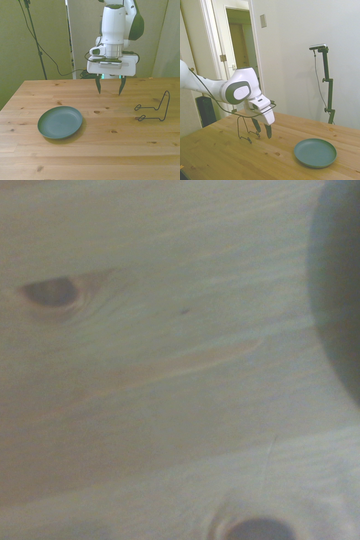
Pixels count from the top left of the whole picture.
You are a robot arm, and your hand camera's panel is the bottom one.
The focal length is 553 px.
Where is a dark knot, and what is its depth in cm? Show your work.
Pixel: (50, 293)
Edge pixels: (28, 298), (76, 289)
Span in the image = sqrt((76 - 28)**2 + (298 - 289)**2) = 49 px
Physical span ~ 2.3 cm
Depth = focal length * physical span / span in the image = 553 * 2.3 / 49 = 26.0 cm
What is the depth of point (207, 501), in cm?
24.2
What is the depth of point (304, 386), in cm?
25.4
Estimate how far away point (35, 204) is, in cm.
26.9
